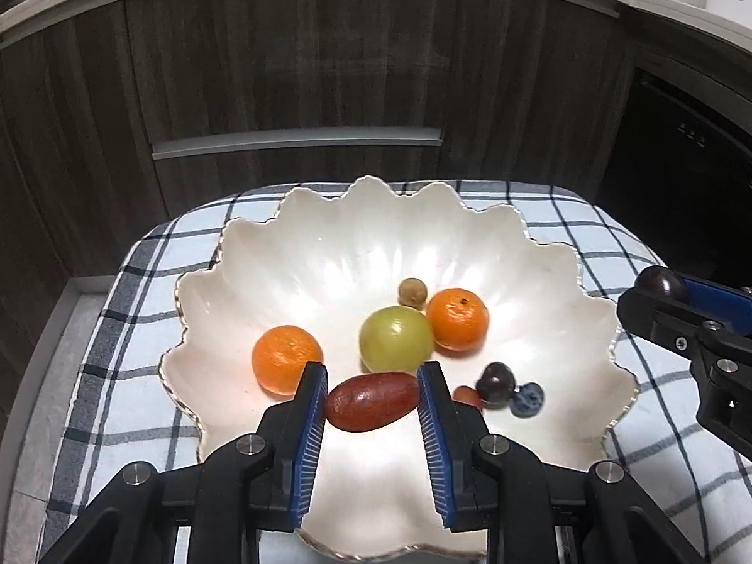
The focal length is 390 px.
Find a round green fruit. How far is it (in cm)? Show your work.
Position in the image: (397, 339)
Edge pixels: (358, 338), (434, 340)
Span in pixels = √((434 − 358)² + (340 − 338)²) = 76 px
True span ≈ 4.5 cm
Distance from the camera = focal length × true span ÷ span in pixels = 390 × 4.5 ÷ 76 = 23.1 cm
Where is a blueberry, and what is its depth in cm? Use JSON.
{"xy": [529, 400], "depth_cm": 22.1}
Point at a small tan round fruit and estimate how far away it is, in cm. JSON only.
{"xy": [412, 293], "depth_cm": 28.5}
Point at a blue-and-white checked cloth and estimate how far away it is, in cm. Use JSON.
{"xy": [619, 259], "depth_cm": 35.3}
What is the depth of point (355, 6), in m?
0.53
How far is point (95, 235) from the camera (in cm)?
76.3
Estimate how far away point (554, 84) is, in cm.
64.4
